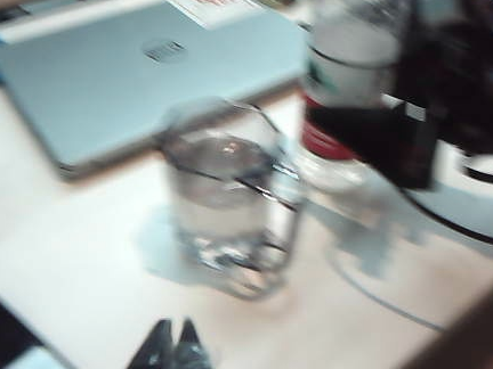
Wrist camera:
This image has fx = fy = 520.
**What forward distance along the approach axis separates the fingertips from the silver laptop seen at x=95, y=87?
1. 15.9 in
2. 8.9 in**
1. 15.9 in

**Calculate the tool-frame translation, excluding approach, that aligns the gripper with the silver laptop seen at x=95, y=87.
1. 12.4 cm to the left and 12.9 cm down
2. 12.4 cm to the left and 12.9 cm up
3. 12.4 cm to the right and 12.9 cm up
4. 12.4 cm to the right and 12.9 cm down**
1. 12.4 cm to the left and 12.9 cm down

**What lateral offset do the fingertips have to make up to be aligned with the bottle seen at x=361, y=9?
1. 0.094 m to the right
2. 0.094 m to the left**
1. 0.094 m to the right

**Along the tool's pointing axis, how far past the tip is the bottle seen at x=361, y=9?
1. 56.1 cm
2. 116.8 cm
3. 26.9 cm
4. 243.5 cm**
3. 26.9 cm

